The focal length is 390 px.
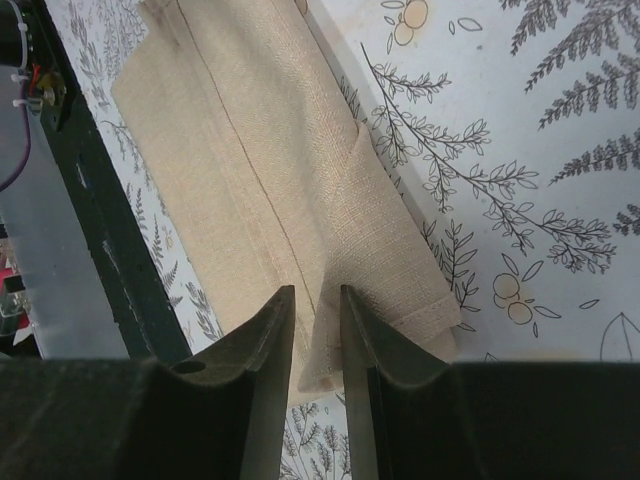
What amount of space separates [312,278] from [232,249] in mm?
66

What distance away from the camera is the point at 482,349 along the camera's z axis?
0.151 meters

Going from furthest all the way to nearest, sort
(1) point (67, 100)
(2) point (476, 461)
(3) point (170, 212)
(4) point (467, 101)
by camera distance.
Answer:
(1) point (67, 100)
(3) point (170, 212)
(4) point (467, 101)
(2) point (476, 461)

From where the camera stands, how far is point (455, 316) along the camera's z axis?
0.469 ft

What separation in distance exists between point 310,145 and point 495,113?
72mm

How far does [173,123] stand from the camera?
0.818 feet

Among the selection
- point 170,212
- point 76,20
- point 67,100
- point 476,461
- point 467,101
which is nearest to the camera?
point 476,461

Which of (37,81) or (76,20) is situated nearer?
(76,20)

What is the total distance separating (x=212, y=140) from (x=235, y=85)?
0.037 m

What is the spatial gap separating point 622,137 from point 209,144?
193mm

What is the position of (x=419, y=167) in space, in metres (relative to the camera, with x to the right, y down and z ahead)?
(0.039, -0.030, 0.154)

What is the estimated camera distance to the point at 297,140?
0.174 m

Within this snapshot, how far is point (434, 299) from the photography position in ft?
0.467

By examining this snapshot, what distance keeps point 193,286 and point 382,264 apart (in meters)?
0.185

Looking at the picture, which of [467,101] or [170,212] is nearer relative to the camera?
[467,101]

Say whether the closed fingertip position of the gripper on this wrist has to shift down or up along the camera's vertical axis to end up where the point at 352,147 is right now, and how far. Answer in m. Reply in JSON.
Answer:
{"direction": "up", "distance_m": 0.057}

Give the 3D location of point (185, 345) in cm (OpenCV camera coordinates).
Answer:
(-10.9, 8.2, 31.6)

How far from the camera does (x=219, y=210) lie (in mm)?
236

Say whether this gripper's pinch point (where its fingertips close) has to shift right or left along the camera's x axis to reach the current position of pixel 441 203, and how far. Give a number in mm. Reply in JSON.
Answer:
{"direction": "right", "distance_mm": 48}

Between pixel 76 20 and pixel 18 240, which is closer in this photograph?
pixel 76 20

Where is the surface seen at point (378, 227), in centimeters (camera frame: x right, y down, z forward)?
(2.2, -0.6, 14.6)

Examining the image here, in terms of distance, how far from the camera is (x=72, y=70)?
0.373m

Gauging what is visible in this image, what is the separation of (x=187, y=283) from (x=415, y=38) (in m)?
0.227

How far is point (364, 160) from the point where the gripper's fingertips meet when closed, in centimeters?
5.5

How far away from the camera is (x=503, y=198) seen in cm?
13.5

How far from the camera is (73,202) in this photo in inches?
17.07

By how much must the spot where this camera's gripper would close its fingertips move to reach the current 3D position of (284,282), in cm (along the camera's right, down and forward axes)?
(-1.7, 0.1, 5.6)
